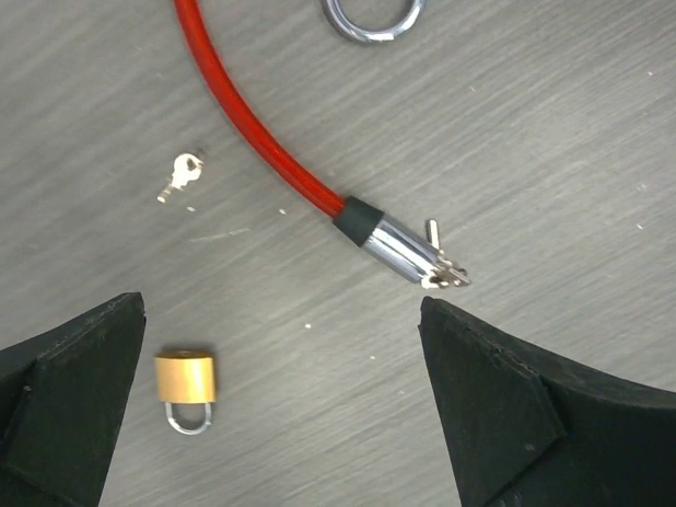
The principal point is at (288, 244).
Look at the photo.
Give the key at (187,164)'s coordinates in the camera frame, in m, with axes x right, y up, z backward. [-0.060, 0.048, -0.283]
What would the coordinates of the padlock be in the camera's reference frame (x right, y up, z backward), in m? [-0.065, -0.074, -0.292]
